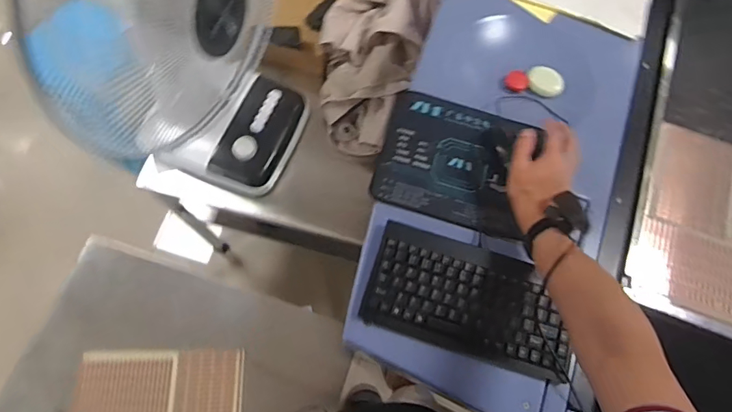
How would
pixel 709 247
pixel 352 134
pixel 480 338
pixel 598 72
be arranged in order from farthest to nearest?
pixel 352 134 > pixel 598 72 > pixel 709 247 > pixel 480 338

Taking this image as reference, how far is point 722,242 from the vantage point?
719 mm

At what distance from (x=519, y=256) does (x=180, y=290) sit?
2.170ft

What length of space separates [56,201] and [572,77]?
86.29 inches

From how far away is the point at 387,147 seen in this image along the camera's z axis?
74.9cm

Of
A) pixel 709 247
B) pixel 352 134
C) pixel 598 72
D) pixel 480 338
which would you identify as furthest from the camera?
pixel 352 134

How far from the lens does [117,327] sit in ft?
2.98

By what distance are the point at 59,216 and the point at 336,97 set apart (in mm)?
1768

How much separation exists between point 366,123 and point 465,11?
31.6cm

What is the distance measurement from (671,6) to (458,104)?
44.8 centimetres

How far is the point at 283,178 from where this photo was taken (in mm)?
1041

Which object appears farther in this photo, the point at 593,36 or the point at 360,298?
the point at 593,36

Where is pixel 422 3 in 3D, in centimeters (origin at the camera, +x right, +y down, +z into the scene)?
(13.0, -46.3, 105.4)

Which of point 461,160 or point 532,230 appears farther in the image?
point 461,160

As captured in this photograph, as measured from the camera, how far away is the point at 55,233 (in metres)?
2.10

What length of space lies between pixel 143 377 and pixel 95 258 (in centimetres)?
25.7

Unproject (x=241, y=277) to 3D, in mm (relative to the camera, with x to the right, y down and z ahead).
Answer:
(-429, 248, 1591)

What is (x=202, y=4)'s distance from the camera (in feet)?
2.02

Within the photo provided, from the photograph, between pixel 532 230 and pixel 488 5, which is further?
pixel 488 5

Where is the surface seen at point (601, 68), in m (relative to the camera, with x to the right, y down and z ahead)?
(0.410, -0.240, 0.805)

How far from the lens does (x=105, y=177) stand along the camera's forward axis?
7.599 ft

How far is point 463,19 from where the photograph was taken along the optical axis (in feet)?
2.51

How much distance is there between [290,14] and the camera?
1.56m
